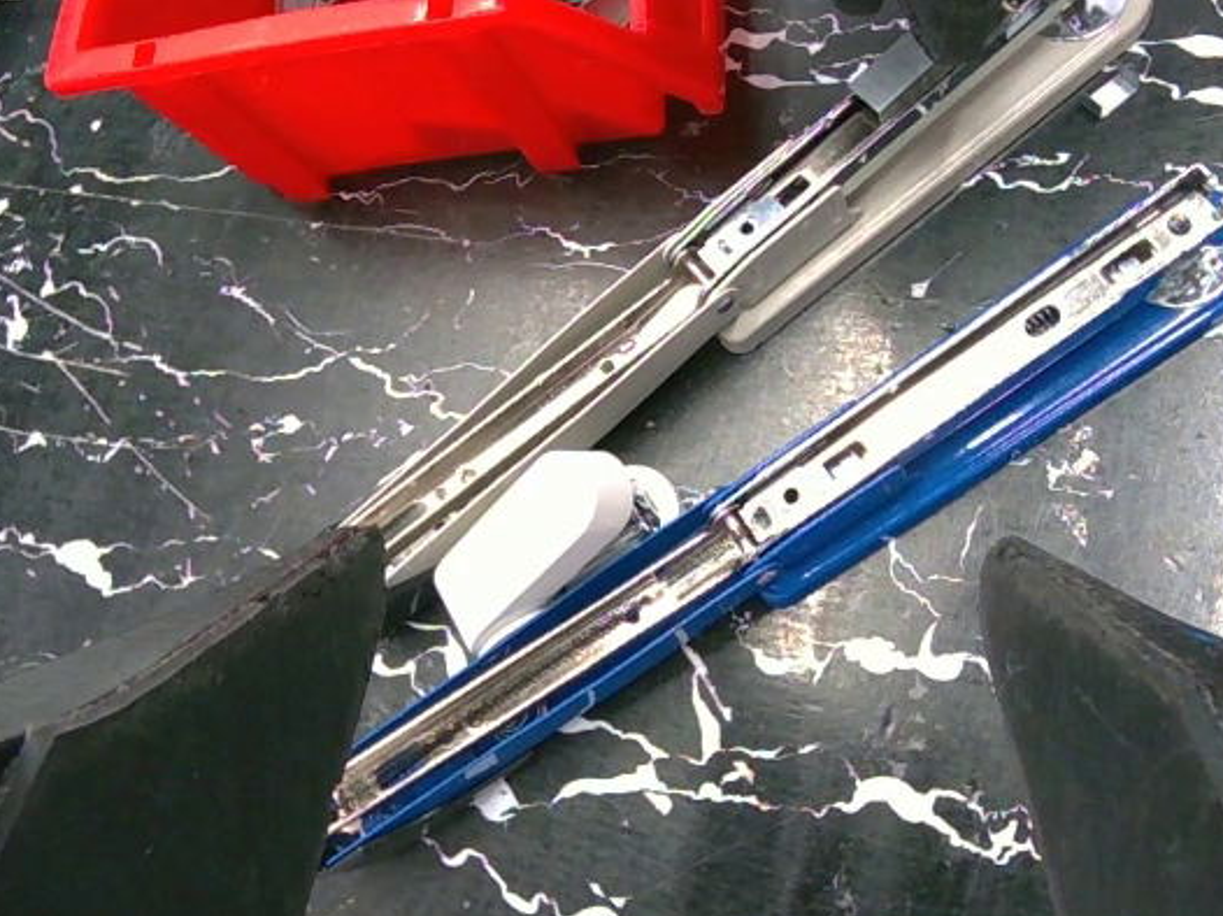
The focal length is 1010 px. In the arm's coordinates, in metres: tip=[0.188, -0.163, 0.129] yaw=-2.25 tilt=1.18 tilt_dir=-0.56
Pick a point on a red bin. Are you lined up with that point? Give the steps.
Red bin: at (317, 94)
Where the gripper would land if it went straight down: (804, 629)
Offset right in the image ≈ -0.124 m
Offset up in the image ≈ 0.144 m
Image right, in the arm's axes = (cos(yaw), sin(yaw)) = (cos(-2.25), sin(-2.25)) = (-0.628, -0.778)
Image up, in the arm's axes = (-sin(yaw), cos(yaw)) = (0.778, -0.628)
Move = offset right × image right + offset up × image up = -0.124 × (-0.628, -0.778) + 0.144 × (0.778, -0.628) = (0.190, 0.006) m
Target = tip + move = (0.188, -0.163) + (0.190, 0.006) = (0.378, -0.157) m
Length of the move = √(0.190² + 0.006²) = 0.190 m
Lined up (within 0.02 m)? 0.190 ≥ 0.02, so no
